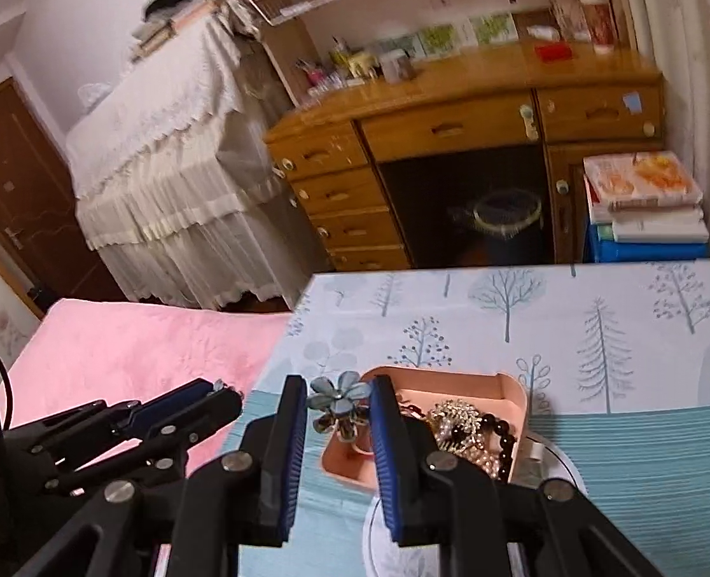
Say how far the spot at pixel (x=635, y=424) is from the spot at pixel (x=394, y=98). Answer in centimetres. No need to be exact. 96 centimetres
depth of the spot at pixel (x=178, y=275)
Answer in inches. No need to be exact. 68 inches
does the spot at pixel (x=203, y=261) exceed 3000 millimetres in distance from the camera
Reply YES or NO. NO
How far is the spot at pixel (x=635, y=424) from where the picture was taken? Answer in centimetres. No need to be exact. 28 centimetres
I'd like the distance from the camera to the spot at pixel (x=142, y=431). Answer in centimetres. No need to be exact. 17 centimetres
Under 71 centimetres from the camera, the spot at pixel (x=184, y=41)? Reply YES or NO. NO
